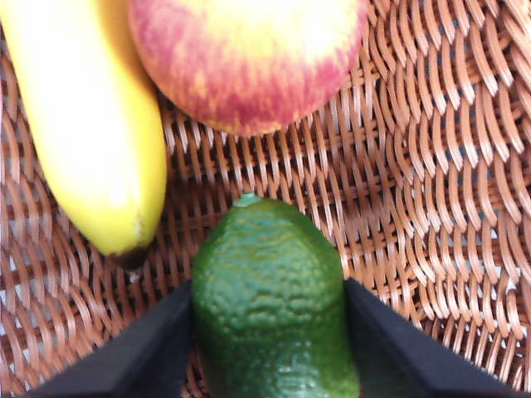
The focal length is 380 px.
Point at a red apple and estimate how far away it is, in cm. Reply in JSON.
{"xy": [250, 58], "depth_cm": 9.6}
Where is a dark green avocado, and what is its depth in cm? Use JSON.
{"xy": [270, 308], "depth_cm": 9.3}
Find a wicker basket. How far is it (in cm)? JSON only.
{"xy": [431, 166], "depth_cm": 14.3}
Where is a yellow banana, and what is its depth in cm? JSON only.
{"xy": [92, 124], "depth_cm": 11.5}
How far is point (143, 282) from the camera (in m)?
0.16
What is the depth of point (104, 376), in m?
0.07
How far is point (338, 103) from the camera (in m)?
0.16
